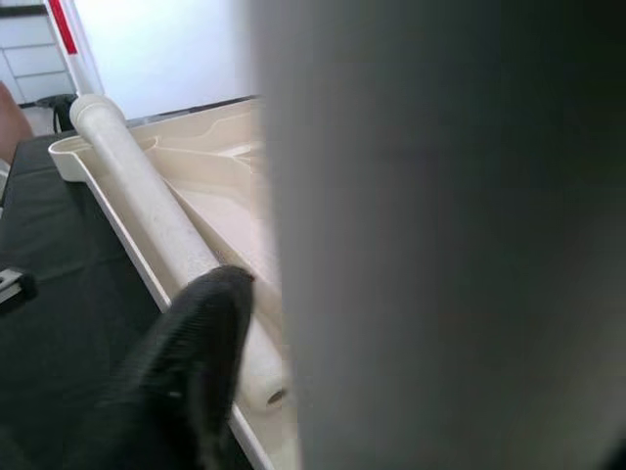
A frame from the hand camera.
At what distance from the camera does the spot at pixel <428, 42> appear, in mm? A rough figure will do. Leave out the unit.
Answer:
87
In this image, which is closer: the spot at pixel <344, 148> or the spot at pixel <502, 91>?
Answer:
spot at pixel <502, 91>
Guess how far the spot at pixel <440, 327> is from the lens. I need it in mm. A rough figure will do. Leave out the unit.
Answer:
87
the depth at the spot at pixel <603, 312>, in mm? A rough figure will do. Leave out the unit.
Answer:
76
